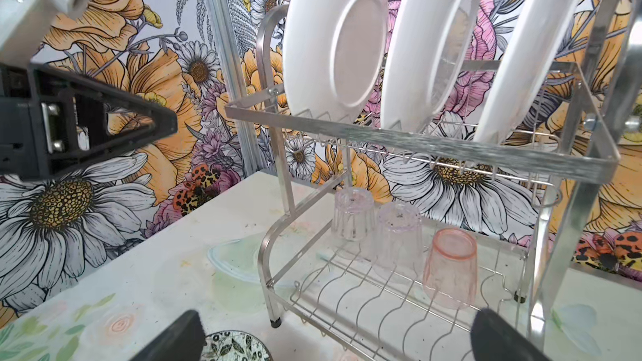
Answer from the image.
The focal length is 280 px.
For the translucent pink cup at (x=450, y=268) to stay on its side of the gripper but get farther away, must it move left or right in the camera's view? right
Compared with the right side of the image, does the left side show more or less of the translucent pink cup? less
